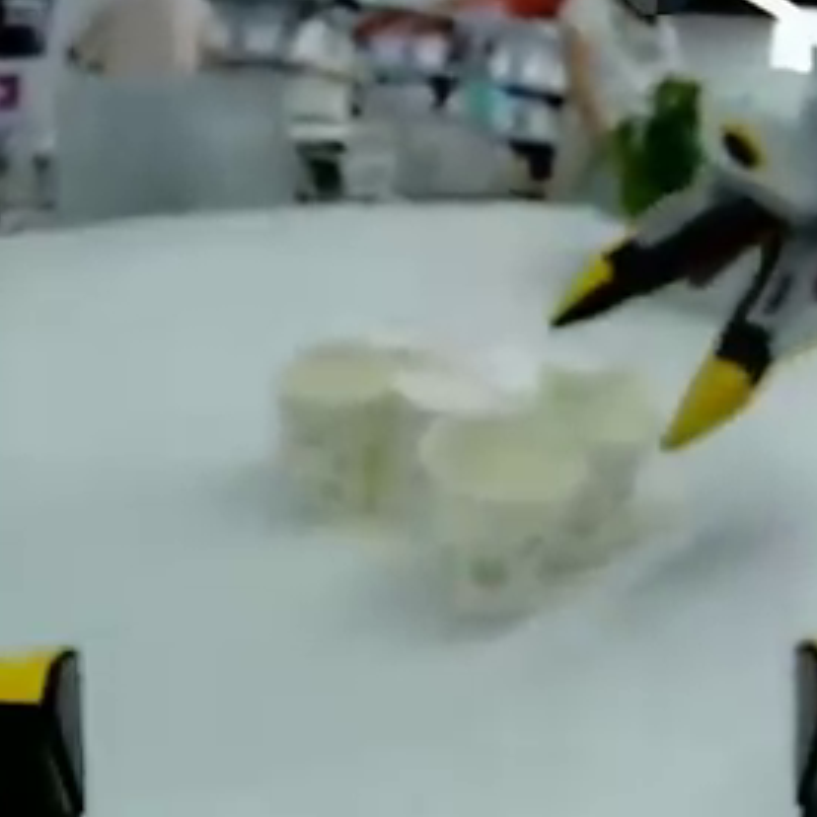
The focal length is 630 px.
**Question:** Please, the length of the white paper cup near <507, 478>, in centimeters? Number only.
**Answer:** 9.6

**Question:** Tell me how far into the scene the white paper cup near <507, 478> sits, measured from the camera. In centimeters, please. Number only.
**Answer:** 27.1

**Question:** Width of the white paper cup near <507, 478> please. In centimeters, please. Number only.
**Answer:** 5.8

